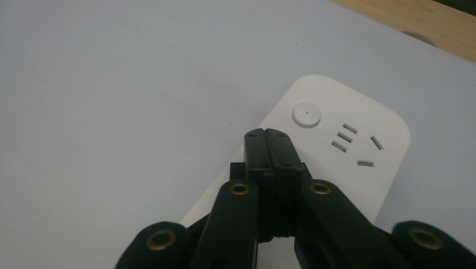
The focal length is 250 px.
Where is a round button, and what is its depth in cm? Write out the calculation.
Location: (307, 114)
Edges: (292, 114), (320, 114)
Size in the image = 320 − 292 = 28 px
Physical size ≈ 1.5 cm
Distance = focal length × physical size / size in the image = 250 × 1.5 / 28 = 13.4 cm
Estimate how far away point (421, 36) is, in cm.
22.7
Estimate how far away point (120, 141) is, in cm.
15.5
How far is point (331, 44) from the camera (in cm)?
19.7
